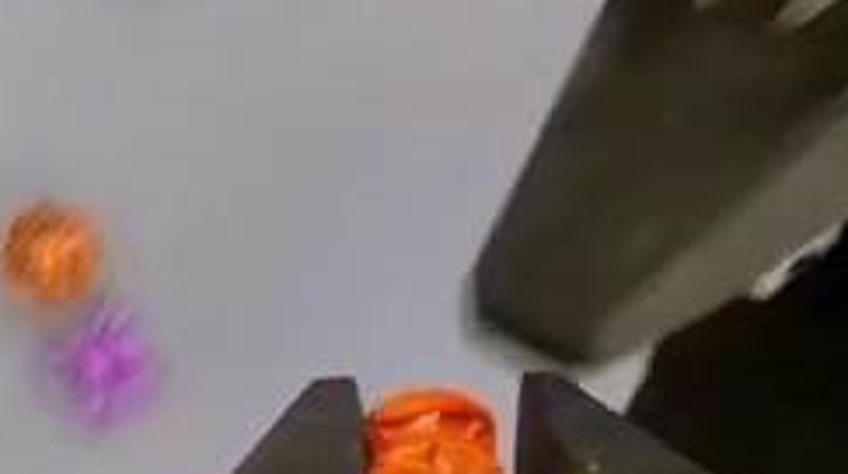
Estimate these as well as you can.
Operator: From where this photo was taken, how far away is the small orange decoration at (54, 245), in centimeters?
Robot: 27.1 centimeters
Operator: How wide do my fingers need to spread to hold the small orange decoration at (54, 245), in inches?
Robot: 0.9 inches
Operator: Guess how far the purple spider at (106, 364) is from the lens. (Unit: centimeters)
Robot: 27.7 centimeters
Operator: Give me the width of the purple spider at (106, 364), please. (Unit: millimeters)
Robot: 22 millimeters
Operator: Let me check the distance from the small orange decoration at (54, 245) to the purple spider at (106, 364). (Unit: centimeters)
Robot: 3.2 centimeters
